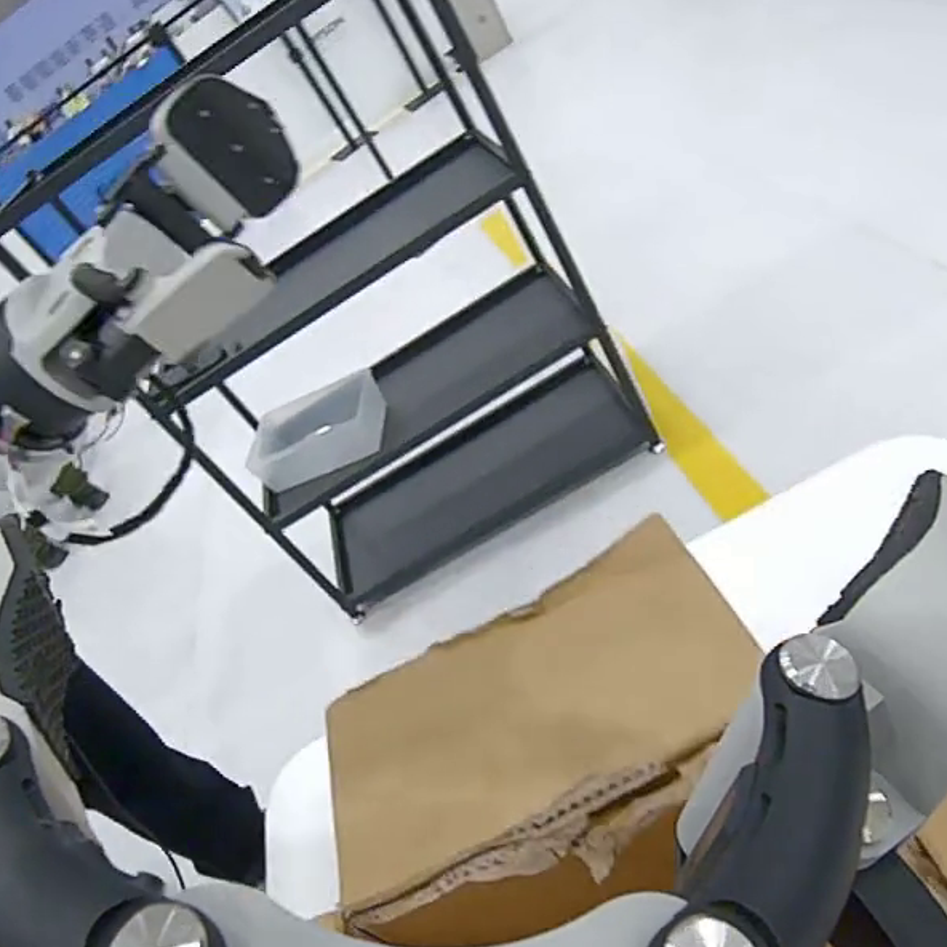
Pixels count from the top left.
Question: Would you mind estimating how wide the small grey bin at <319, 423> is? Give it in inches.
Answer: Approx. 12.0 in.

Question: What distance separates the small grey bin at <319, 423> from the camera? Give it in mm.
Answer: Approx. 1649 mm.

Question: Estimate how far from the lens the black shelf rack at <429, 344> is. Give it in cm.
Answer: Approx. 169.9 cm.

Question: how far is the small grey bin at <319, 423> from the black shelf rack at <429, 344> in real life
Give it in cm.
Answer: Approx. 29.3 cm.

